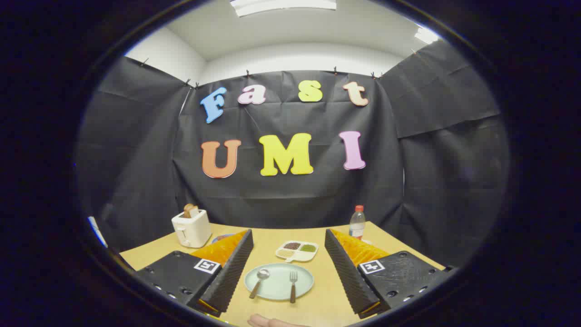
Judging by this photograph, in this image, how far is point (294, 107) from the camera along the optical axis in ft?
3.298

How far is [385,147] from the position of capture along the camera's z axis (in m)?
0.936

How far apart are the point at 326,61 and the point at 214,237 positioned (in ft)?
5.982

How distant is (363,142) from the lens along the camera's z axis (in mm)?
969

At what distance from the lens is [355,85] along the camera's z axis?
1.008 m

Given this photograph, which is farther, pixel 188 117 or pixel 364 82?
pixel 364 82

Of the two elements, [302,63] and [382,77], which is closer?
[382,77]

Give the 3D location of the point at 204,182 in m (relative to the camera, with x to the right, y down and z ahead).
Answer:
(-0.643, 0.124, 0.892)

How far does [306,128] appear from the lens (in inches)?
39.37

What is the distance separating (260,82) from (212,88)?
18.08 inches

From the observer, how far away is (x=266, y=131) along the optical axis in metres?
0.975

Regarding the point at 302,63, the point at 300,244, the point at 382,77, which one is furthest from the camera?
the point at 302,63

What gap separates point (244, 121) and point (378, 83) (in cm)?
125.1

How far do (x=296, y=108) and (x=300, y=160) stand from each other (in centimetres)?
45.1

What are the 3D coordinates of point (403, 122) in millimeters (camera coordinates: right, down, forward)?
(828, -393, 825)

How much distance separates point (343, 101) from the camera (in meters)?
1.017

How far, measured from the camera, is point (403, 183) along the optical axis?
88.9 cm
